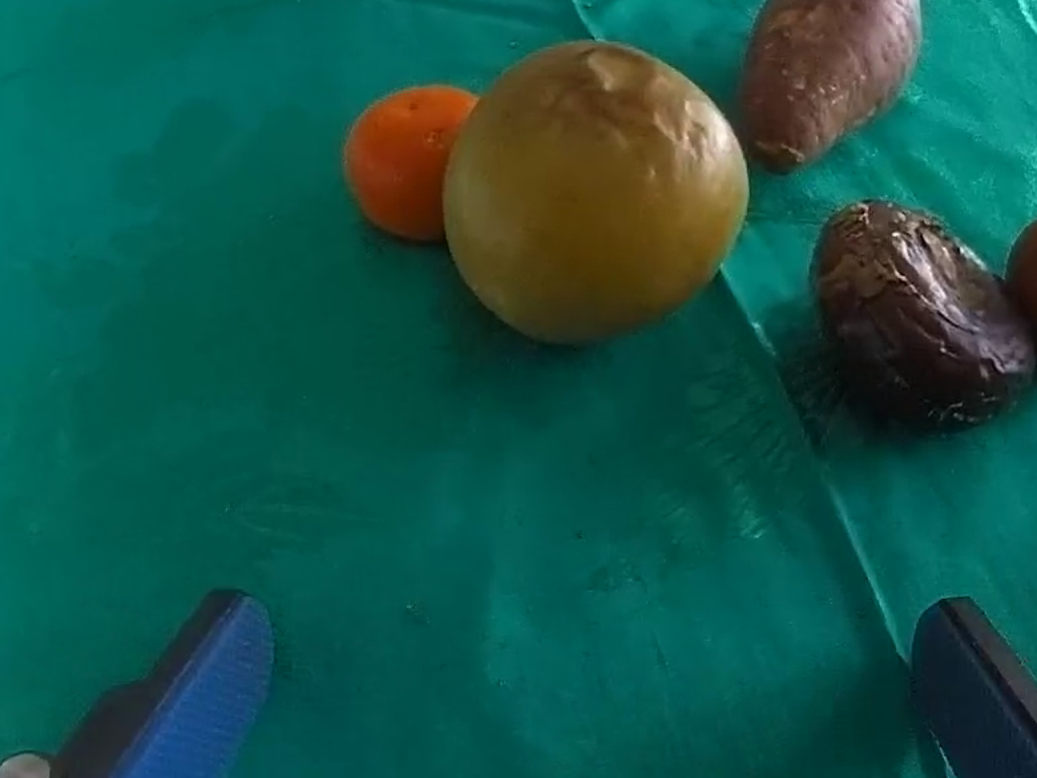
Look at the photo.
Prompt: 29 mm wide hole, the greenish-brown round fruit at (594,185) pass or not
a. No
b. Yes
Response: a

